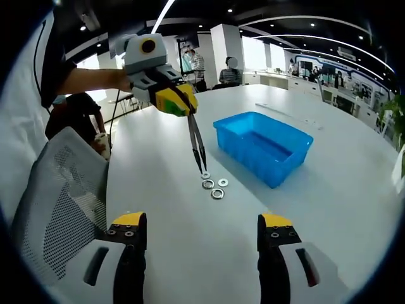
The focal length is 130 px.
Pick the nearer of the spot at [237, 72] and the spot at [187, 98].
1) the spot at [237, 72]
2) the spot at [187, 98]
2)
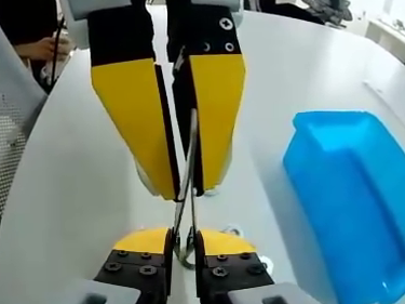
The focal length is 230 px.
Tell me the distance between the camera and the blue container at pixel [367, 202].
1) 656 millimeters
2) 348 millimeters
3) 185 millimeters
3)
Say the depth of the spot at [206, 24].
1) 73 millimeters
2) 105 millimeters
1)
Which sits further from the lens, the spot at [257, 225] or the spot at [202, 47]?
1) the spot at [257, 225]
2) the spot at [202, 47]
1)
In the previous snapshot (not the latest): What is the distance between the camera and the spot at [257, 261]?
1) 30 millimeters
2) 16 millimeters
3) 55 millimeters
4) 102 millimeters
4)
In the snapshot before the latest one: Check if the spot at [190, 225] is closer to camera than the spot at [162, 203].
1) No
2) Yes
2)
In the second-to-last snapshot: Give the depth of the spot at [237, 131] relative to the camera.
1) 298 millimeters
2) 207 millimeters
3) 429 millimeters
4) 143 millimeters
1)
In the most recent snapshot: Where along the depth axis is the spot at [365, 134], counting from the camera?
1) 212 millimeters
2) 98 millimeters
1)
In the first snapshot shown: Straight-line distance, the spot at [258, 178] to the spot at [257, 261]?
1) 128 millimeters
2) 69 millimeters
1)
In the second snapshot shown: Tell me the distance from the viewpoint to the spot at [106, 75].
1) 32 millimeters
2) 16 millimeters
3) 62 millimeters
3)
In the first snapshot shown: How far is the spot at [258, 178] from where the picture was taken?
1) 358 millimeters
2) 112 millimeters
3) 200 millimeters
3)
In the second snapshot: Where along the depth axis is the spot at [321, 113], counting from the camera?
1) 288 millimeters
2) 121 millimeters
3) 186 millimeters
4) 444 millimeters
3)
